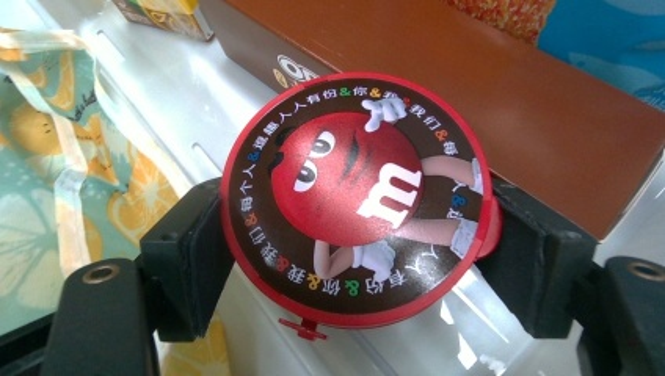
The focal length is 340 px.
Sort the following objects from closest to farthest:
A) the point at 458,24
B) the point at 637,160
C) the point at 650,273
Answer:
the point at 650,273
the point at 637,160
the point at 458,24

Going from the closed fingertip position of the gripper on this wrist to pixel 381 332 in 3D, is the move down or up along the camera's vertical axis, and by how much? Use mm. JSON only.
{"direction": "down", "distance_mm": 52}

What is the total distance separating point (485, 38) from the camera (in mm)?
119

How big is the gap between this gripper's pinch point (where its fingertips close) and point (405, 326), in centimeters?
6.0

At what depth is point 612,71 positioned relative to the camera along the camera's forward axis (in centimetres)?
10.8

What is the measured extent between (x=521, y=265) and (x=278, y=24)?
117 mm

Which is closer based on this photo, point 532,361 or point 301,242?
point 301,242

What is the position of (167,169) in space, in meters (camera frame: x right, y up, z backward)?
(-0.059, 0.006, -0.123)

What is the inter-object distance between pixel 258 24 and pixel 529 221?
119 millimetres

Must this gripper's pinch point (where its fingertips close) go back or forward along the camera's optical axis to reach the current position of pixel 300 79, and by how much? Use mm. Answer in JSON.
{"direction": "forward", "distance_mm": 33}

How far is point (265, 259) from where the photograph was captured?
0.078 metres

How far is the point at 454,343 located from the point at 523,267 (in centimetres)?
7.4

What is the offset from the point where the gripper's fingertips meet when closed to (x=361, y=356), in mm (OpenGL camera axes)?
(3, -61, -23)

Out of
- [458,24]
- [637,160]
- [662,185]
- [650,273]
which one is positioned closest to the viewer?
[650,273]

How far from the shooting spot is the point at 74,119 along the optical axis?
0.158 meters

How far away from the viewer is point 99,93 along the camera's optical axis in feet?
0.438

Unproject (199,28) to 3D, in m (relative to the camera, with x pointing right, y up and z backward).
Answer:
(-0.075, 0.090, -0.192)

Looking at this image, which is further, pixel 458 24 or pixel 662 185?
pixel 662 185

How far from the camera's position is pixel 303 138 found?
0.088m

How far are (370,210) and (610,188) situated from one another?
0.234 feet

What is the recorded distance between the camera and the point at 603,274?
0.207 feet

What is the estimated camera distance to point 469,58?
116 millimetres

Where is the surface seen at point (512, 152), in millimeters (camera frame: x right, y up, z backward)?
(54, 11, -102)

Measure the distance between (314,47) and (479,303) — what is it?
120 millimetres

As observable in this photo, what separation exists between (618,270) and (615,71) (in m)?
0.079

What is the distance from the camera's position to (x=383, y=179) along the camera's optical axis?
8.1 centimetres

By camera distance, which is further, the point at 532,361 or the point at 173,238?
the point at 532,361
